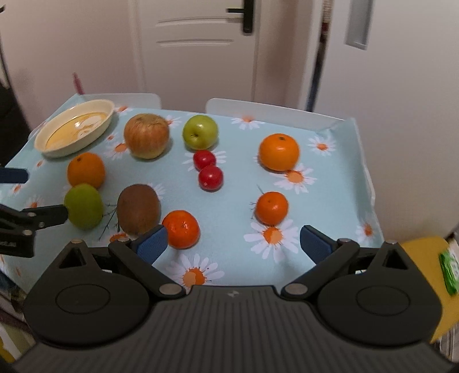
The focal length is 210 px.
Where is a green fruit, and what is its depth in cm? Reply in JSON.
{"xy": [83, 203], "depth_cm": 19.9}
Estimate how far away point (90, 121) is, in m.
0.395
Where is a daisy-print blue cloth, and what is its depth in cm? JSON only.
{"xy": [327, 193], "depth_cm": 27.3}
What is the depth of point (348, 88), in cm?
37.2
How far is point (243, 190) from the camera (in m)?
0.276
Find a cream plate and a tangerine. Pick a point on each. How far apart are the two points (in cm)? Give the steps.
Cream plate: pixel (71, 131), depth ≈ 37.1 cm
Tangerine: pixel (180, 224), depth ≈ 20.0 cm
Offset across the image ≈ 34.4 cm
Depth offset = 37.1 − 20.0 = 17.1 cm
Total distance = √(offset across the image² + depth offset²) = √(34.4² + 17.1²) = 38.4 cm
